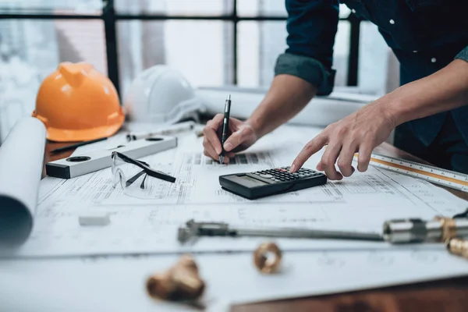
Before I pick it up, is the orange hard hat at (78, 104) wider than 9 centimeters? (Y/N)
Y
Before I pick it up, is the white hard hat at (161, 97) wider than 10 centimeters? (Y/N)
Y
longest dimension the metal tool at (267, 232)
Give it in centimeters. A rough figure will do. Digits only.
26
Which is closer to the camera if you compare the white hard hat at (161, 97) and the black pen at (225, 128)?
black pen
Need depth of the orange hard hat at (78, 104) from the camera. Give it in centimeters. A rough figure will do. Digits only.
140
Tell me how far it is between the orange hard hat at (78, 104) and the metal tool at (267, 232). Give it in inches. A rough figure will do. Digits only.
29
